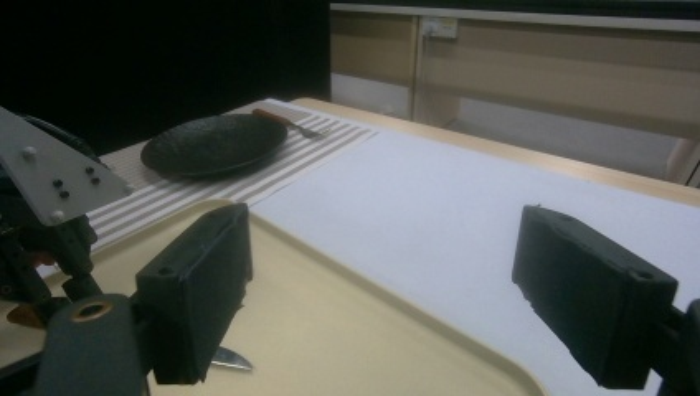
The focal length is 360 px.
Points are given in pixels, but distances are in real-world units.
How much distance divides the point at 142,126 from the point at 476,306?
26.92 inches

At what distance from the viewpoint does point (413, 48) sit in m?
1.34

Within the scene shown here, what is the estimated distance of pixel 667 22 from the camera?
946 mm

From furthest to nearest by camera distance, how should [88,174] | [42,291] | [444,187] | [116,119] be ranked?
[116,119] → [444,187] → [42,291] → [88,174]

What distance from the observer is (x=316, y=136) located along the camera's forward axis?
1.936ft

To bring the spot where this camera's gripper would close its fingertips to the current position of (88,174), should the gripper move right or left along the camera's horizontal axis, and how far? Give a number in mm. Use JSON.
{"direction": "left", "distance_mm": 168}

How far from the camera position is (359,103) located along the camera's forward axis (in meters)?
1.61

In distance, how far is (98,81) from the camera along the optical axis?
624mm

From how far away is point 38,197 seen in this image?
0.19m

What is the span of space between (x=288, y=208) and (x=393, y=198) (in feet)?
0.42

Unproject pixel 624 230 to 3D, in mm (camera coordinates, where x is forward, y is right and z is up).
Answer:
(374, 289, -34)

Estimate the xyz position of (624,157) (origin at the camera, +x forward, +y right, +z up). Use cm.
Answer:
(117.2, 90.7, 13.2)

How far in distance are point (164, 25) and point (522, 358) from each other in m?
0.77

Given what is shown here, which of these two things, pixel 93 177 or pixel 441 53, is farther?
pixel 441 53

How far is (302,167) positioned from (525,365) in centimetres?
35.6

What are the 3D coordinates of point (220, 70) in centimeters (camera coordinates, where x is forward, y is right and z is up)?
(78.5, -28.3, 28.0)

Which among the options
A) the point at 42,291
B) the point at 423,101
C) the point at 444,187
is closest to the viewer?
the point at 42,291

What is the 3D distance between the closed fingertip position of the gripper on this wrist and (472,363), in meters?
0.19

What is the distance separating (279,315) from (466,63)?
48.54 inches

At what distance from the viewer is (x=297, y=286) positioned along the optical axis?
1.029ft

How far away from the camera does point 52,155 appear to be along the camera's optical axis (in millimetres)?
199

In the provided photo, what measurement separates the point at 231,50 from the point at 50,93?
1.136ft

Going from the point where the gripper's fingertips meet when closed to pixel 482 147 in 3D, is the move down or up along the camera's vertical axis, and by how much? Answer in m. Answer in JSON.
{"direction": "up", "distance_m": 0.086}

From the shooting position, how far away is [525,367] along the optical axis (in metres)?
0.23

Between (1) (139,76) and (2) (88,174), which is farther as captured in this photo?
(1) (139,76)

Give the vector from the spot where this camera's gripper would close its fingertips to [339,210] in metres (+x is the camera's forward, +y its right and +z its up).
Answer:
(0.306, -0.021, -0.008)
